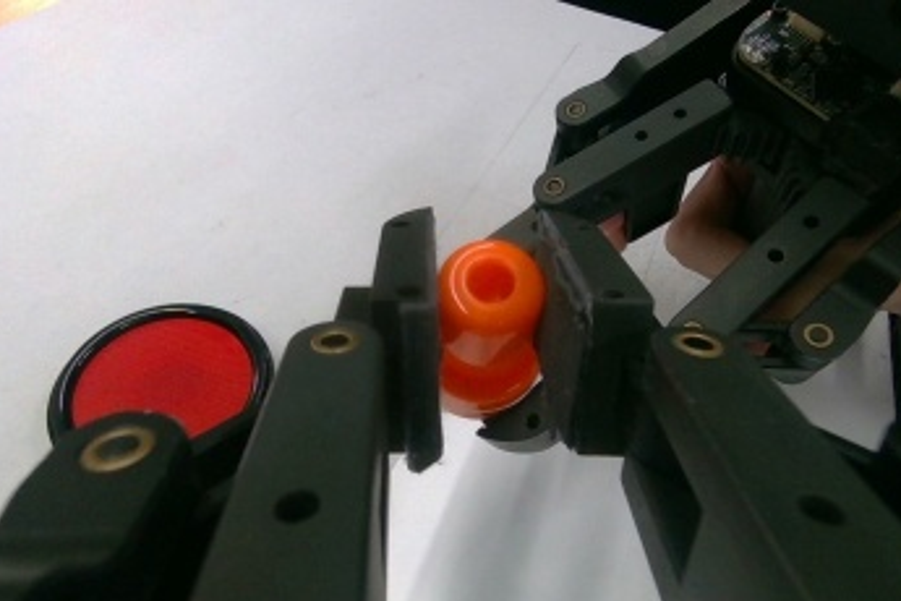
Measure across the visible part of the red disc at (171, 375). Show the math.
Real span: about 5.4 cm
Edges: (84, 368), (251, 383)
Span in the image = sqrt((251 - 84)^2 + (383 - 368)^2) = 168 px
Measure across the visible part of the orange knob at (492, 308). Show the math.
Real span: about 3.2 cm
Edges: (492, 241), (492, 411)
Span in the image = 411 - 241 = 170 px
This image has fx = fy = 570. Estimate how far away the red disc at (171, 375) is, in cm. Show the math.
Depth = focal length * real span / span in the image = 570 * 5.4 / 168 = 18.3 cm
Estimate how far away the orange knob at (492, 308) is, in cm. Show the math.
Depth = focal length * real span / span in the image = 570 * 3.2 / 170 = 10.7 cm
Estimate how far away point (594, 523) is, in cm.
18.4
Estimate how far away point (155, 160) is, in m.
0.269
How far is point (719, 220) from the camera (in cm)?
17.4
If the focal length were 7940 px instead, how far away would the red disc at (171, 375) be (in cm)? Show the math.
Depth = focal length * real span / span in the image = 7940 * 5.4 / 168 = 255.2 cm
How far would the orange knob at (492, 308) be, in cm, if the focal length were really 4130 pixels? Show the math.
Depth = focal length * real span / span in the image = 4130 * 3.2 / 170 = 77.7 cm
